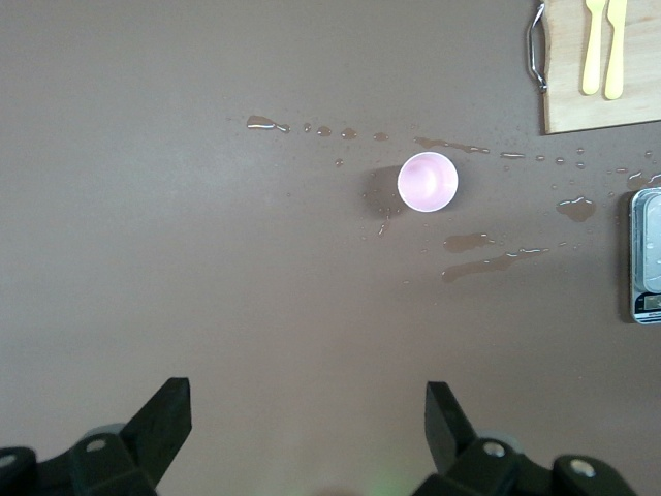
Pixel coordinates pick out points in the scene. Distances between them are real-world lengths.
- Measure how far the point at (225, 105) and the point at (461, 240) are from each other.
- 0.404 meters.
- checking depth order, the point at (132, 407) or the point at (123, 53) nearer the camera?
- The point at (123, 53).
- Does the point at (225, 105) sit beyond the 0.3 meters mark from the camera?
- Yep.
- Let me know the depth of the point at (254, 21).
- 0.565 meters.
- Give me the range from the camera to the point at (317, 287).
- 0.627 meters.
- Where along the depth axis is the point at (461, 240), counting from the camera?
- 0.609 meters.
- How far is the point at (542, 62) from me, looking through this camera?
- 0.558 meters.
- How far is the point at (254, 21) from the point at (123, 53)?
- 0.197 meters.
